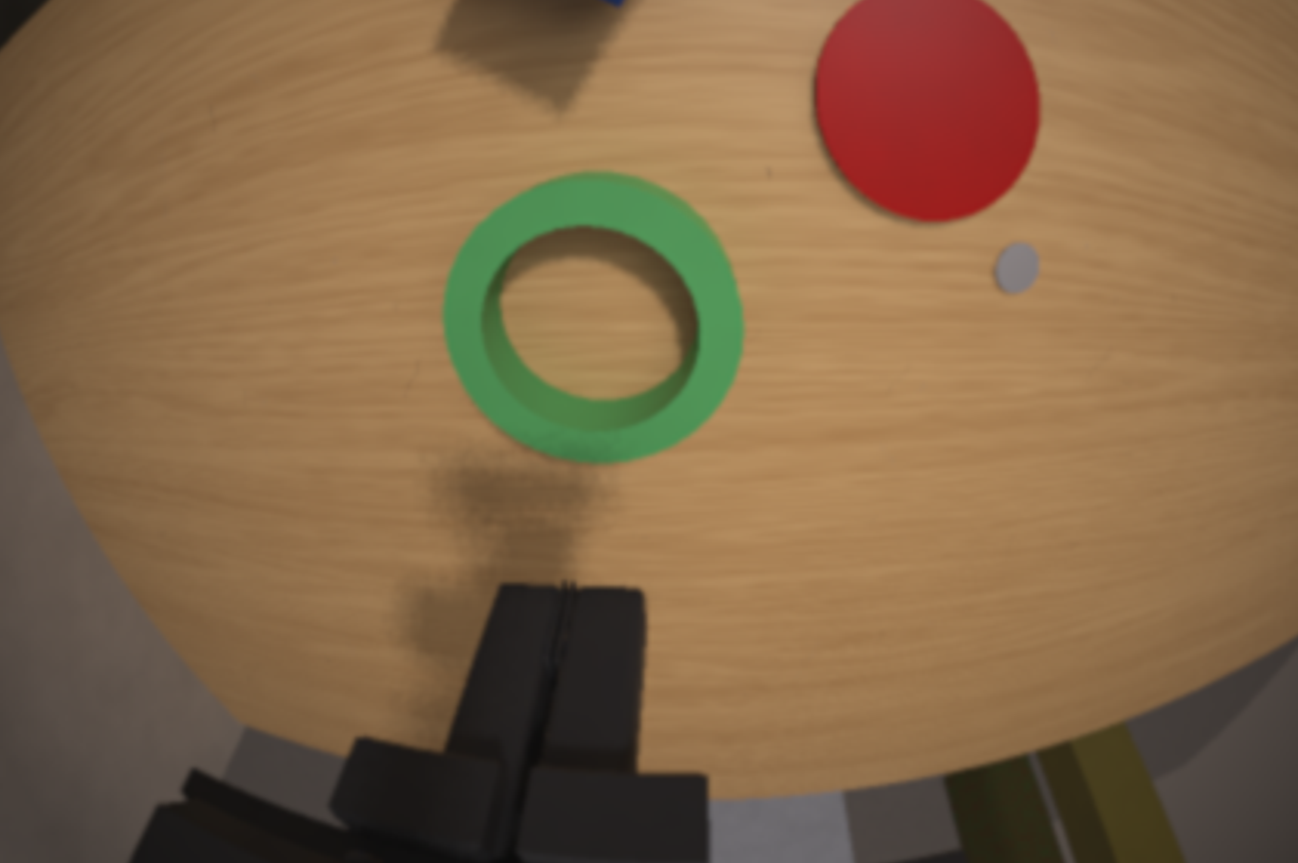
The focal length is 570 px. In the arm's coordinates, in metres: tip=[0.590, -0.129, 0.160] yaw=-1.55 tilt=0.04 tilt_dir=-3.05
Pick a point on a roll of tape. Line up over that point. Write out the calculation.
Roll of tape: at (550, 405)
Where the gripper would land: (630, 340)
Offset right in the picture ≈ -0.031 m
Offset up in the picture ≈ -0.019 m
Picture right, in the arm's axes = (cos(yaw), sin(yaw)) = (cos(-1.55), sin(-1.55)) = (0.021, -1.000)
Picture up, in the arm's axes = (-sin(yaw), cos(yaw)) = (1.000, 0.021)
Move = offset right × picture right + offset up × picture up = -0.031 × (0.021, -1.000) + (-0.019) × (1.000, 0.021) = (-0.020, 0.031) m
Target = tip + move = (0.590, -0.129) + (-0.020, 0.031) = (0.570, -0.098) m
Distance to move = √((-0.020)² + 0.031²) = 0.037 m
Already lined up (within 0.02 m)? 0.037 ≥ 0.02, so no
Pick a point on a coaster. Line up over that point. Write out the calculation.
Coaster: at (926, 100)
Where the gripper would land: (630, 340)
Offset right in the picture ≈ 0.106 m
Offset up in the picture ≈ 0.093 m
Picture right, in the arm's axes = (cos(yaw), sin(yaw)) = (cos(-1.55), sin(-1.55)) = (0.021, -1.000)
Picture up, in the arm's axes = (-sin(yaw), cos(yaw)) = (1.000, 0.021)
Move = offset right × picture right + offset up × picture up = 0.106 × (0.021, -1.000) + 0.093 × (1.000, 0.021) = (0.095, -0.104) m
Target = tip + move = (0.590, -0.129) + (0.095, -0.104) = (0.685, -0.233) m
Distance to move = √(0.095² + (-0.104)²) = 0.141 m
Already lined up (within 0.02 m)? 0.141 ≥ 0.02, so no
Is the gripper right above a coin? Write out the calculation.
Coin: at (1015, 266)
Where the gripper would land: (630, 340)
Offset right in the picture ≈ 0.153 m
Offset up in the picture ≈ 0.033 m
Picture right, in the arm's axes = (cos(yaw), sin(yaw)) = (cos(-1.55), sin(-1.55)) = (0.021, -1.000)
Picture up, in the arm's axes = (-sin(yaw), cos(yaw)) = (1.000, 0.021)
Move = offset right × picture right + offset up × picture up = 0.153 × (0.021, -1.000) + 0.033 × (1.000, 0.021) = (0.036, -0.152) m
Target = tip + move = (0.590, -0.129) + (0.036, -0.152) = (0.626, -0.281) m
Distance to move = √(0.036² + (-0.152)²) = 0.156 m
Lined up (within 0.02 m)? 0.156 ≥ 0.02, so no
